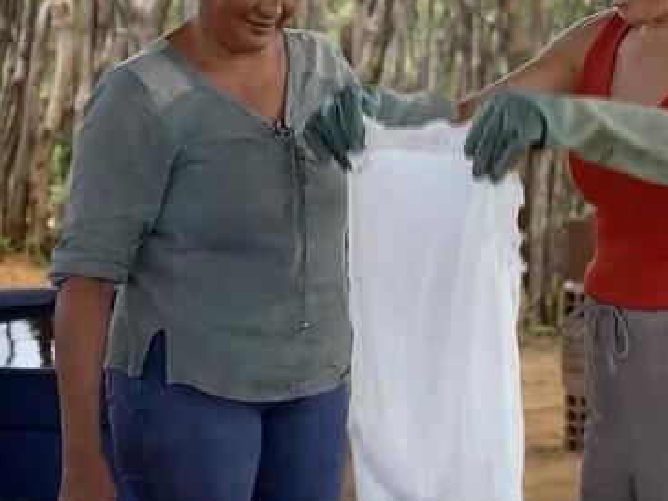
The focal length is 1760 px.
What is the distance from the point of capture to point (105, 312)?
8.10 ft

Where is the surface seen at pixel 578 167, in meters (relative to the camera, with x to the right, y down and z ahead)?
(0.30, -0.10, 2.16)

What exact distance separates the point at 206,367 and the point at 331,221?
0.94 feet

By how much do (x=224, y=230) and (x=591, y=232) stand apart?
300 centimetres

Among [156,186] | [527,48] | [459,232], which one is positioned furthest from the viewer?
[527,48]

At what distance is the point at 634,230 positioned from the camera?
2104 mm

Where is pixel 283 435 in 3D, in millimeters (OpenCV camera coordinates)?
(-73, 268, 2570)

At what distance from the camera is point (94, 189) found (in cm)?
242

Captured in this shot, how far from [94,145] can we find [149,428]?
40cm

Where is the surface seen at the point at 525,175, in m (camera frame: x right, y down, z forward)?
(0.77, -0.30, 7.04)

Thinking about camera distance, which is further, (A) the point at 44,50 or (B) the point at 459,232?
(A) the point at 44,50

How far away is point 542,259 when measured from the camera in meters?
7.05

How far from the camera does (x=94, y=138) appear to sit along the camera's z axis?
7.96 feet

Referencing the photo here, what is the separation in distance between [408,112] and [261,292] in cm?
52

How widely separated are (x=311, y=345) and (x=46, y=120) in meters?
5.74

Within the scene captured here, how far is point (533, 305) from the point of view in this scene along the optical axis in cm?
711

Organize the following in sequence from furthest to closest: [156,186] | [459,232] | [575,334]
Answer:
[575,334]
[156,186]
[459,232]

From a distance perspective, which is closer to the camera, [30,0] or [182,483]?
[182,483]

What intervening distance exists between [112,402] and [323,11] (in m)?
4.92

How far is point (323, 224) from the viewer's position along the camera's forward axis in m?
2.54

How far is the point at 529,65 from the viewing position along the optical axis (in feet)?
7.69

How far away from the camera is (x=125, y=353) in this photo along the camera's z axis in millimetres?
2497

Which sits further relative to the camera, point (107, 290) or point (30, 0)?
point (30, 0)
